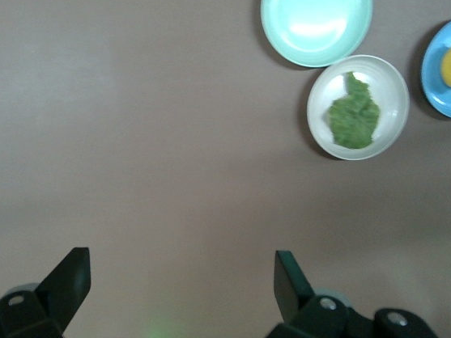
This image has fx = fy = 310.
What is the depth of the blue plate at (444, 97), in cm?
58.2
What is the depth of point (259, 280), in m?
0.663
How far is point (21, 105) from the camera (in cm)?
56.2
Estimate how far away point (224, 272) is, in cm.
65.3
